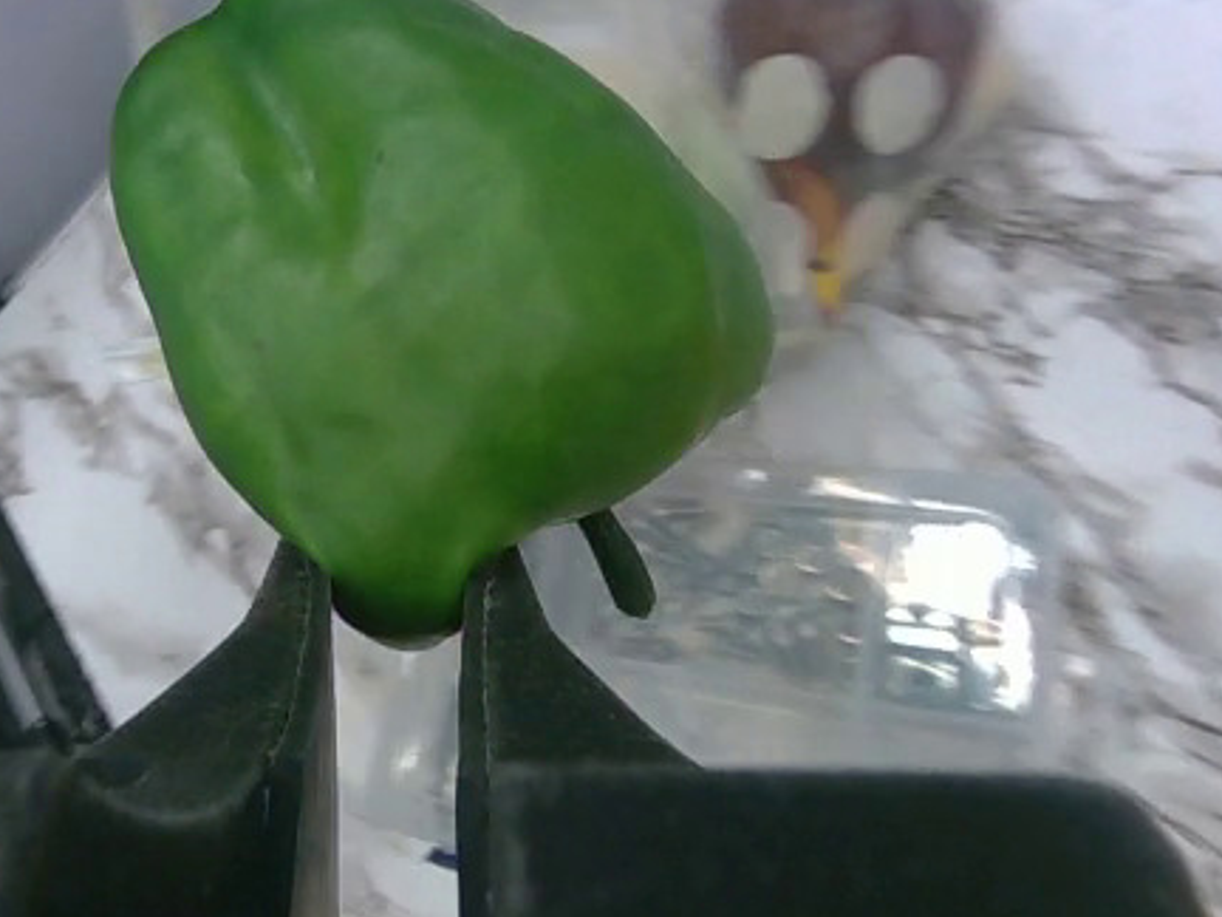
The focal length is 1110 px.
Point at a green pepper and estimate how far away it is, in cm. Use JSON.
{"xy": [451, 304], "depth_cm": 11.9}
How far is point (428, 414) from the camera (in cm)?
12.0
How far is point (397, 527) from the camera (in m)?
0.12
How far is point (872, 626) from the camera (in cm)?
34.9
